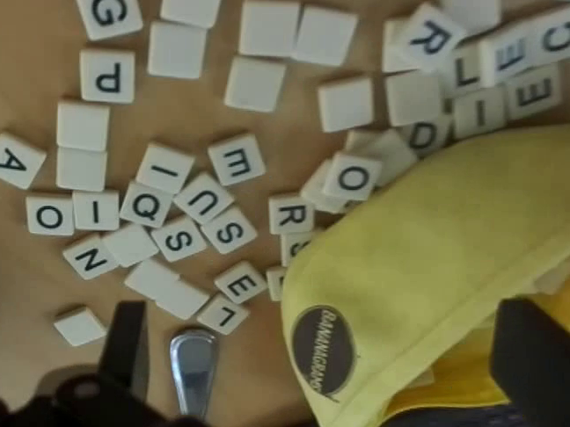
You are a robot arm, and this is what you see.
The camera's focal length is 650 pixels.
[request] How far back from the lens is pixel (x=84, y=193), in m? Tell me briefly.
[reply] Looks like 0.248 meters.
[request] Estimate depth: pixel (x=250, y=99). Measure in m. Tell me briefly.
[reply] It's roughly 0.235 meters from the lens.
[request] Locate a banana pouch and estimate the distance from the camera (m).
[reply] (x=419, y=247), 0.249 meters
